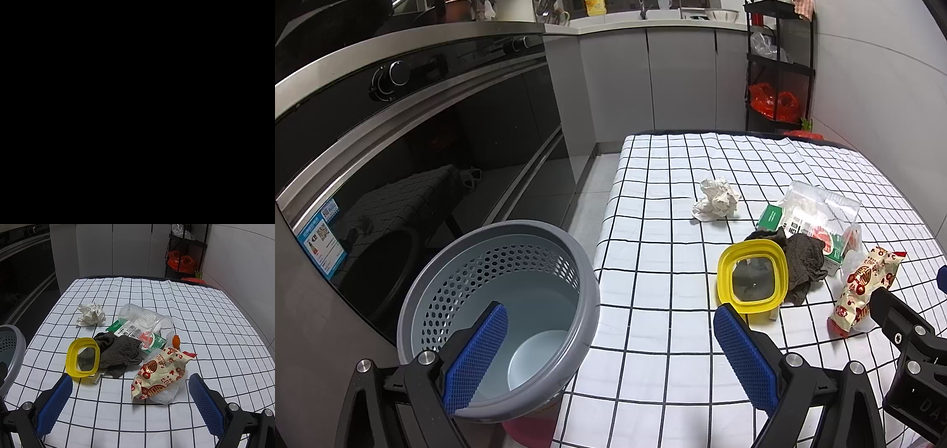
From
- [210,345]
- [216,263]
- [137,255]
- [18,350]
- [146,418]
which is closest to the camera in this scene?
[146,418]

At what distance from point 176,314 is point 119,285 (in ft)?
0.828

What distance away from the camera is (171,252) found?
3.391 ft

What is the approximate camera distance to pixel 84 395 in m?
0.219

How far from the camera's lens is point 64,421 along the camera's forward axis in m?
0.179

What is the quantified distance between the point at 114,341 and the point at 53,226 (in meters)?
0.982

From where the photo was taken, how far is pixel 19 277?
46.3cm

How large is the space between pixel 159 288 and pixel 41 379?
48.5 centimetres

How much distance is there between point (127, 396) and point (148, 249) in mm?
1342

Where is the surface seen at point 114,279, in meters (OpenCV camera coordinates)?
(-0.093, -0.229, 0.555)

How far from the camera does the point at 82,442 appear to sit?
159 mm

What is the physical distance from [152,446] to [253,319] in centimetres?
67.5

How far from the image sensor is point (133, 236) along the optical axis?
3.605 ft

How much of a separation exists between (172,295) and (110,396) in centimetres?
39.6

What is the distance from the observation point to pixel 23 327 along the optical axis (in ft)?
1.806

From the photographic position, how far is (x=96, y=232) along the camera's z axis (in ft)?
3.436

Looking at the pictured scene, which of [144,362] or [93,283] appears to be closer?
[144,362]

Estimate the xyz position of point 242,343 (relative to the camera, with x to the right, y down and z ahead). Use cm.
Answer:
(30.6, 2.1, 33.7)

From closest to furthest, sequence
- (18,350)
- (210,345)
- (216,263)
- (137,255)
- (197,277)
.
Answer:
1. (18,350)
2. (210,345)
3. (216,263)
4. (197,277)
5. (137,255)

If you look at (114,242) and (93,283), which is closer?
(93,283)

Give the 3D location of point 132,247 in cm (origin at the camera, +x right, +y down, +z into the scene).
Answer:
(-3.7, -83.4, 117.7)

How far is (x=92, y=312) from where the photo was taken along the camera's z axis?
1.038ft
